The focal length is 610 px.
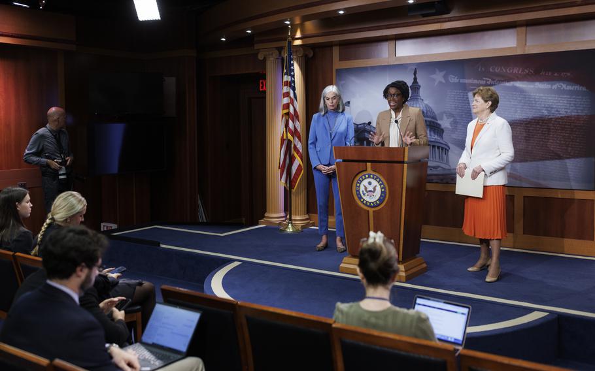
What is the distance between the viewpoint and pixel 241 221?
950 cm

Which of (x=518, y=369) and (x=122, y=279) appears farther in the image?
(x=122, y=279)

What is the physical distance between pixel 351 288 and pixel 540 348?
1.42 m

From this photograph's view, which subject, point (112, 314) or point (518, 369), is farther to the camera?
point (112, 314)

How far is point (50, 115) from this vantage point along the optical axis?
7.15 metres

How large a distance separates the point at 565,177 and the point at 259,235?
10.8 feet

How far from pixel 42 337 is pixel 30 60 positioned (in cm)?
665

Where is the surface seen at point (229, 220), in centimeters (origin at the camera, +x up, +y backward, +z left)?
(-54, -930, 105)

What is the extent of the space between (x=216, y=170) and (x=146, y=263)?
3026 mm

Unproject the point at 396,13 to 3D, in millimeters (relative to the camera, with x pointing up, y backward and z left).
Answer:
(1847, -6520, -1062)

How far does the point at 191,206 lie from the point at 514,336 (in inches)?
234

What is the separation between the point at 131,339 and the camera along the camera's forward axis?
11.5ft

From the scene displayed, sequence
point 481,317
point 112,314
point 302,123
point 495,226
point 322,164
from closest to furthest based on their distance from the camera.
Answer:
point 112,314 < point 481,317 < point 495,226 < point 322,164 < point 302,123

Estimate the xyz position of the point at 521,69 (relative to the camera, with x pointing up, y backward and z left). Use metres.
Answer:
(1.13, -5.95, -2.19)

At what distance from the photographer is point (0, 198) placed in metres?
4.02

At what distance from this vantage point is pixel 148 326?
2.70 metres

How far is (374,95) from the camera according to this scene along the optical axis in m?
6.97

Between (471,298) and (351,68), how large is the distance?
3644mm

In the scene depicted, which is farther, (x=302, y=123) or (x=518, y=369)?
(x=302, y=123)

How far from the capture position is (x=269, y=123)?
25.4 ft

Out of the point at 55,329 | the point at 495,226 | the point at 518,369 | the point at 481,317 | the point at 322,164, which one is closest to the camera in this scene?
the point at 518,369

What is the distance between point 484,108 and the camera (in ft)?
15.3

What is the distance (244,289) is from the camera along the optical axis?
4.71 meters
